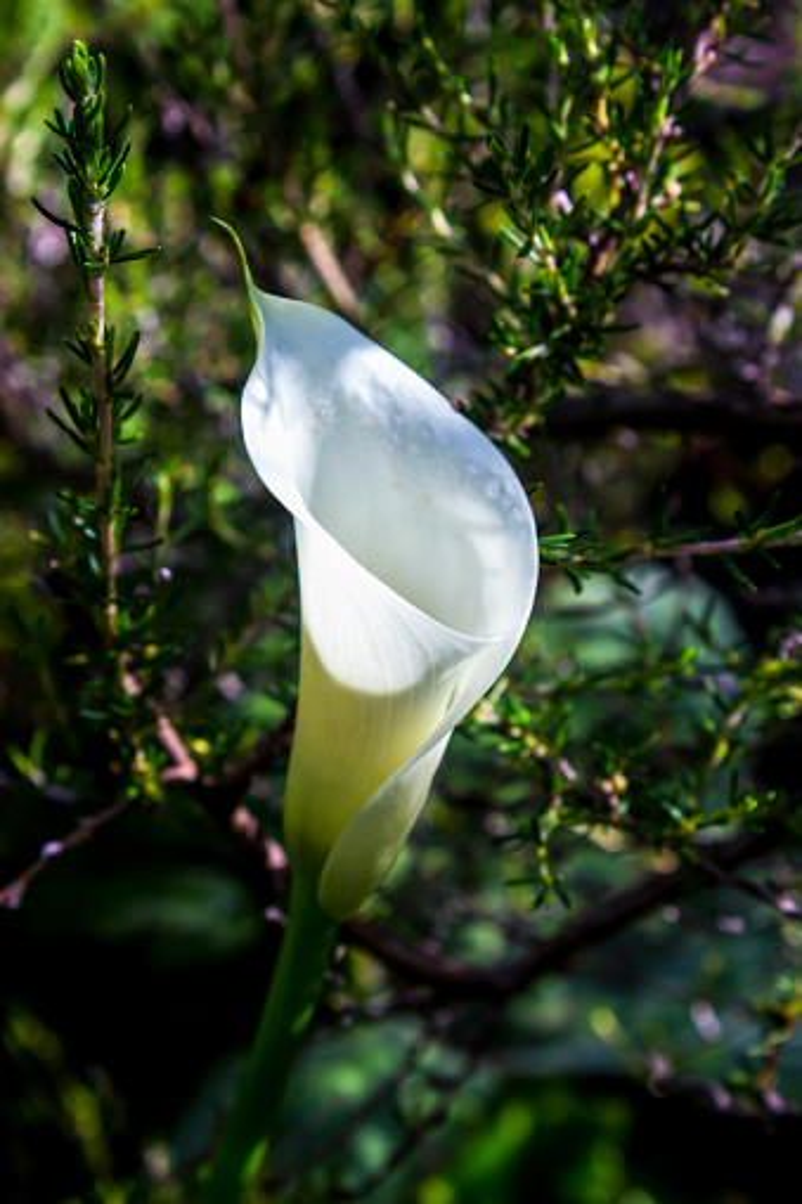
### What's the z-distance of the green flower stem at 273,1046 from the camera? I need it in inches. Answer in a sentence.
From where the picture was taken, the green flower stem at 273,1046 is about 13.3 in away.

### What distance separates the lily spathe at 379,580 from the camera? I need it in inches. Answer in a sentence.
From the lens, the lily spathe at 379,580 is about 12.5 in away.

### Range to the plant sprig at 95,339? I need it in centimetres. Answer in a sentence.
In this image, the depth of the plant sprig at 95,339 is roughly 29.1 cm.

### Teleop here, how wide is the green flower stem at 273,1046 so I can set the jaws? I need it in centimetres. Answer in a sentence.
The physical width of the green flower stem at 273,1046 comes out to 1.0 cm.

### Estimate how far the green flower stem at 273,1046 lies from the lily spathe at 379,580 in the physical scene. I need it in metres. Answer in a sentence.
The distance separating the lily spathe at 379,580 and the green flower stem at 273,1046 is roughly 0.110 m.

